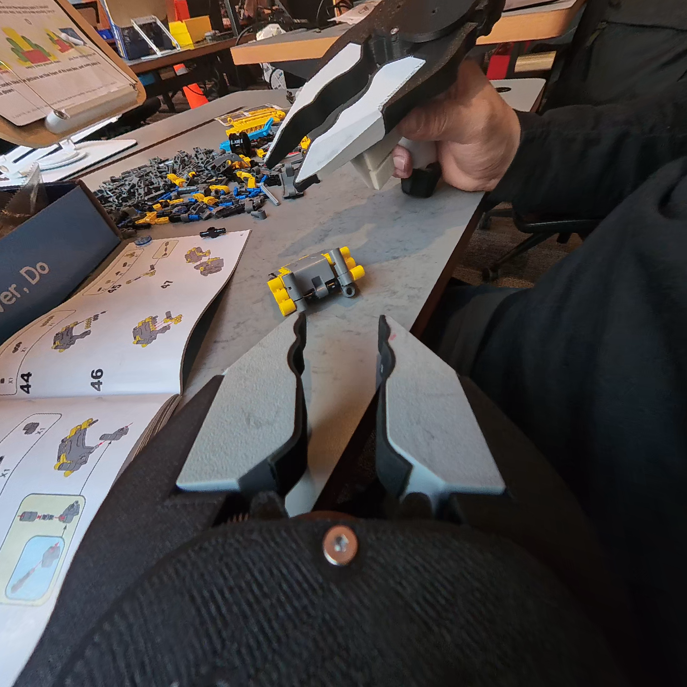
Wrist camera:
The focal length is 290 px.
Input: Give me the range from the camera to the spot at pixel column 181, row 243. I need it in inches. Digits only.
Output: 10.9
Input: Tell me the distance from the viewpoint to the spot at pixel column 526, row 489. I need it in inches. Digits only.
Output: 2.4
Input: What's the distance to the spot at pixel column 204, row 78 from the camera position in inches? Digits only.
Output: 70.4
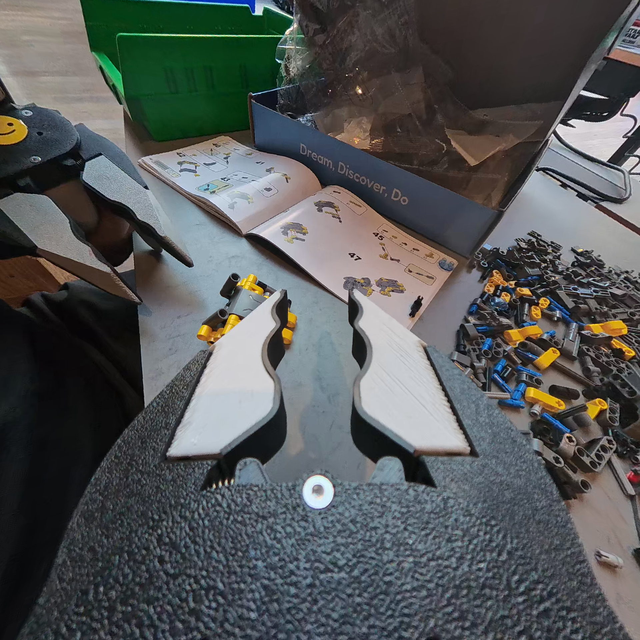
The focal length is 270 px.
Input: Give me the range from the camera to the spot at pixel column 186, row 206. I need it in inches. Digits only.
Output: 11.3
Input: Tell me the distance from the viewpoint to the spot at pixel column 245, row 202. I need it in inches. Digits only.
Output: 11.0
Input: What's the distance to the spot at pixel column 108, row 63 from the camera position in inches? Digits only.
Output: 14.7
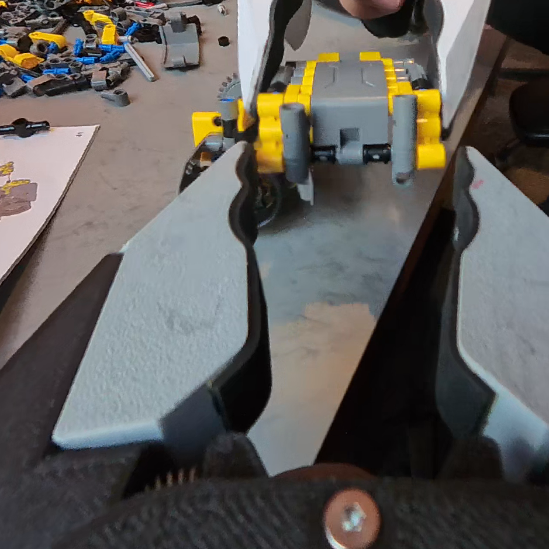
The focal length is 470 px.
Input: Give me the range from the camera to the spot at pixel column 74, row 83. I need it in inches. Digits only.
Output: 11.5
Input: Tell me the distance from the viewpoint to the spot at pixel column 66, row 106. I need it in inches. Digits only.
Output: 11.3
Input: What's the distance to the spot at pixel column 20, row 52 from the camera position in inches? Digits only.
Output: 12.7
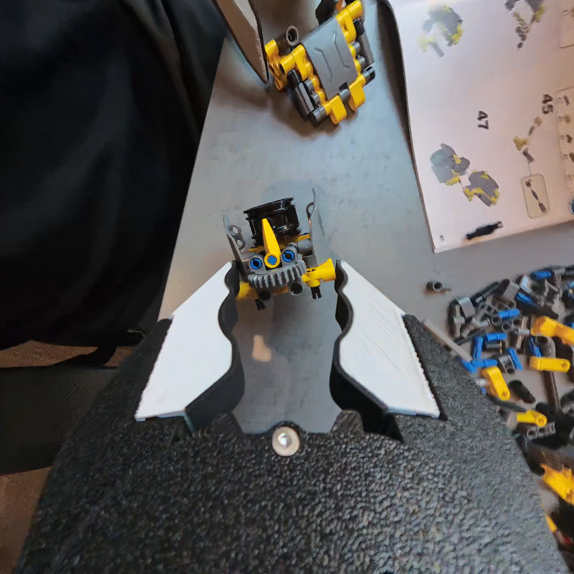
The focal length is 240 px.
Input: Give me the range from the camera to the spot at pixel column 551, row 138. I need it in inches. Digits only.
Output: 6.7
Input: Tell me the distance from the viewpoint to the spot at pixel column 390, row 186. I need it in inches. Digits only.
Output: 6.9
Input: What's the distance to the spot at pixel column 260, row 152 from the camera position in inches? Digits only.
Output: 6.9
